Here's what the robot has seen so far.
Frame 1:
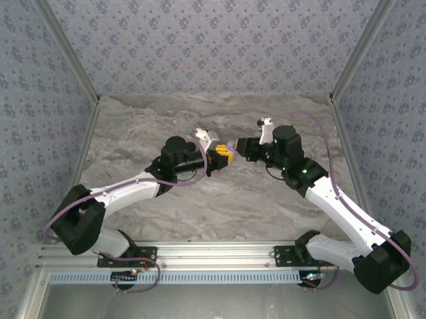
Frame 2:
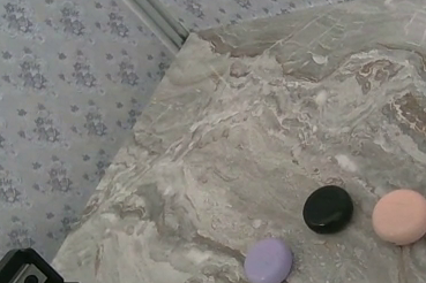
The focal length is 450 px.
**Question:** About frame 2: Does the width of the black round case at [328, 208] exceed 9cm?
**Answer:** no

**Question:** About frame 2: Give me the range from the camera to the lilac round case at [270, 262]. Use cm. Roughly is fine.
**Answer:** 43

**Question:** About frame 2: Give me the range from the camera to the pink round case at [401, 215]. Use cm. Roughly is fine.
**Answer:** 37

